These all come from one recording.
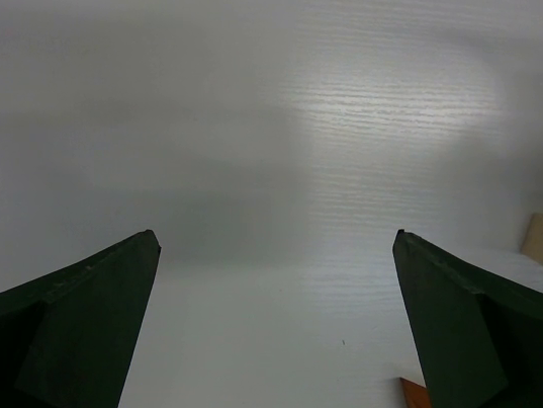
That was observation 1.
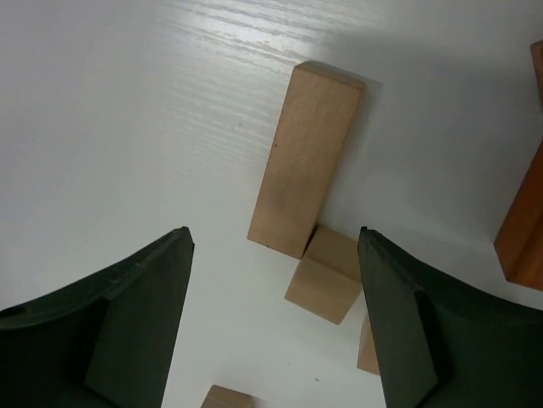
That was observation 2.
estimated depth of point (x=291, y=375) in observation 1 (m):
0.277
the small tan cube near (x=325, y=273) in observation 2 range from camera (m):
0.179
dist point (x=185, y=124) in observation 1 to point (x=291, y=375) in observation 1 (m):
0.183
